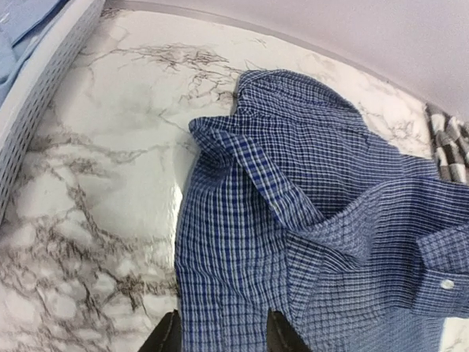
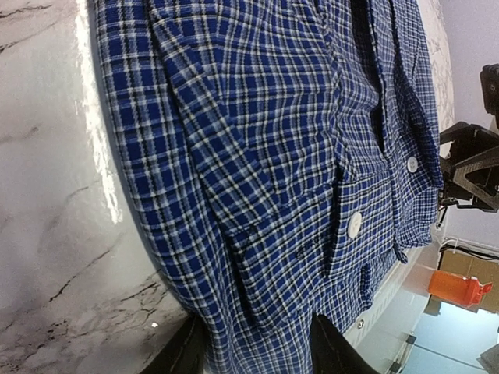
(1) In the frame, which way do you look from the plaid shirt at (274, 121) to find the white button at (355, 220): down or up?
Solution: down
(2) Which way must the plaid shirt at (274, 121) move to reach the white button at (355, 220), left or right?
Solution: right
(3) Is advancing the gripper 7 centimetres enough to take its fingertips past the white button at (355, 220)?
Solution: yes
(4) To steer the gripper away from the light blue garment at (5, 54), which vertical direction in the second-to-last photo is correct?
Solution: down
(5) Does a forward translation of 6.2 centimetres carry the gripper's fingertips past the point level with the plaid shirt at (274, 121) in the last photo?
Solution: yes
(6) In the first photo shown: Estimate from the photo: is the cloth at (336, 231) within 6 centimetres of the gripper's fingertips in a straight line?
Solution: no
